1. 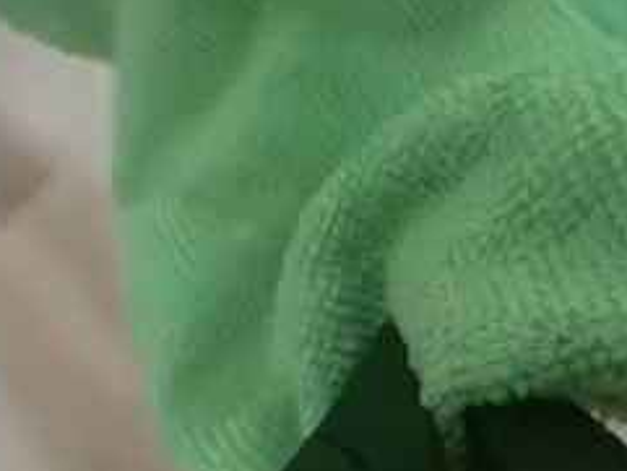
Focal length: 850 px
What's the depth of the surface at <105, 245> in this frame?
33.4 cm.

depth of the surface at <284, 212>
14.2 cm.

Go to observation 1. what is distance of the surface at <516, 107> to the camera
9.9 cm.

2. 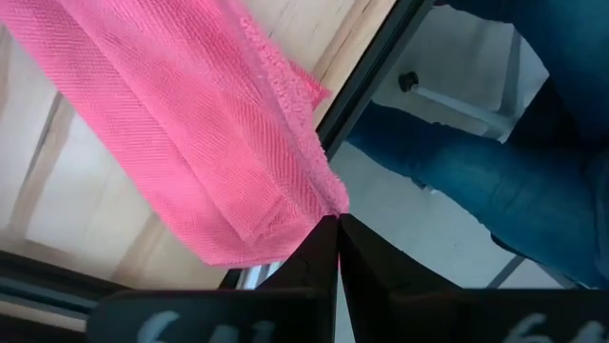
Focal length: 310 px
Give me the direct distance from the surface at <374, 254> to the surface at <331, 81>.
15.0 cm.

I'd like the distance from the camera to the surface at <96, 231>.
21.2 cm.

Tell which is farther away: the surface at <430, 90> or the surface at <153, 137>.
The surface at <430, 90>.

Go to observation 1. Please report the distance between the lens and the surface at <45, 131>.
37.5 cm.

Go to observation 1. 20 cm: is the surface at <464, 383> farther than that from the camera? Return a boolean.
False

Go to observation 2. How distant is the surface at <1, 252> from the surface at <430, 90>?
110.7 cm.

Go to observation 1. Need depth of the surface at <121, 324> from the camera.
31.5 cm.

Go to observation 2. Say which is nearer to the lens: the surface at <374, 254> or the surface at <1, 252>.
The surface at <374, 254>.

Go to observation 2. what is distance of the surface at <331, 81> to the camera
20.0 cm.

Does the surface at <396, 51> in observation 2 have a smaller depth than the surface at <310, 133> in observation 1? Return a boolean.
False

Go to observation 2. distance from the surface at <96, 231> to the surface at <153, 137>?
8.6 cm.

